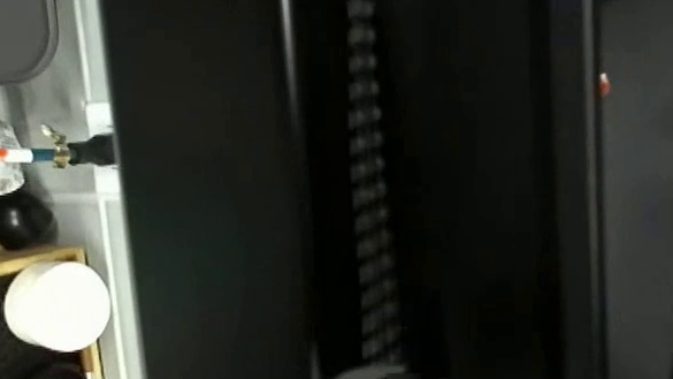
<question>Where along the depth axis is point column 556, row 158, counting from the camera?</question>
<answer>around 15.2 centimetres</answer>
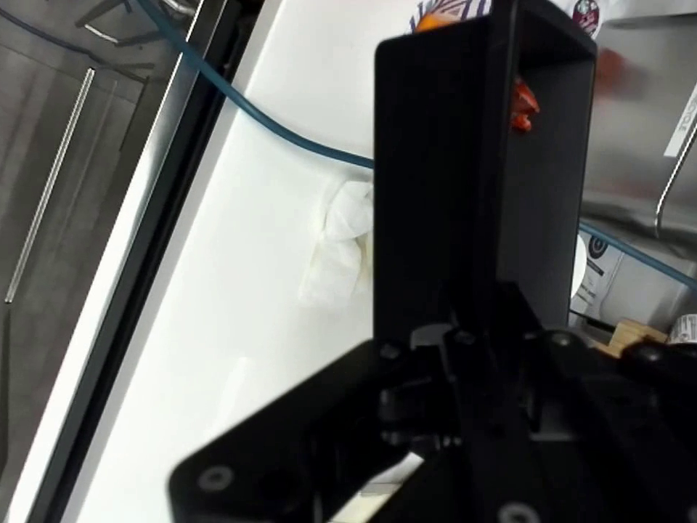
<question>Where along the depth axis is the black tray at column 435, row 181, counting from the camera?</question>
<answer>around 16.7 centimetres</answer>
